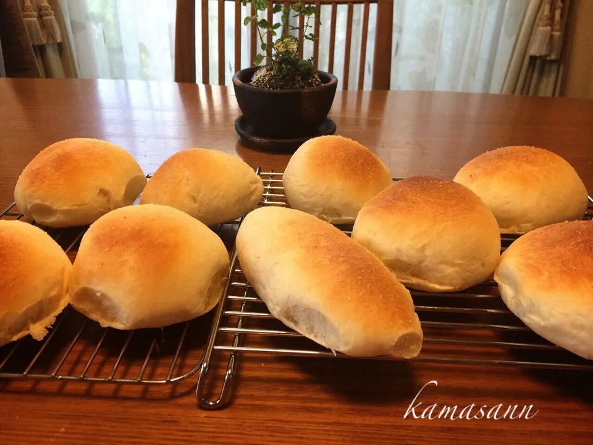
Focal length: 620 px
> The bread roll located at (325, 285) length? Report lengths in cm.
Lengthwise, the bread roll located at (325, 285) comes in at around 11.0 centimetres.
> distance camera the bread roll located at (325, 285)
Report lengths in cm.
Relative to the camera, the bread roll located at (325, 285) sits at a depth of 31.2 centimetres.
